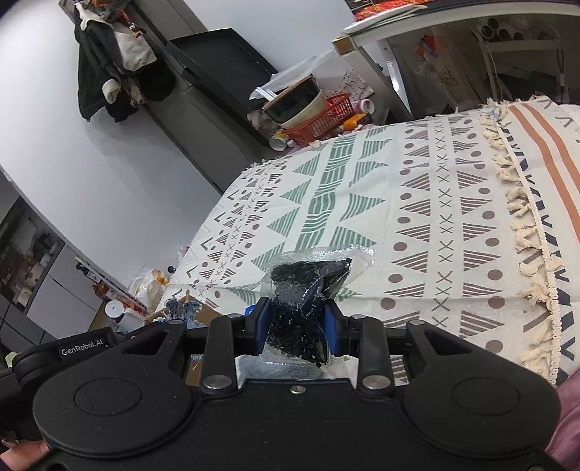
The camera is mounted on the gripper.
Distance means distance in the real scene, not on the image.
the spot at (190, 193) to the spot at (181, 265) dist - 113.9 cm
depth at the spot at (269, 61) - 95.2 cm
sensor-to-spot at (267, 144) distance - 90.7 cm
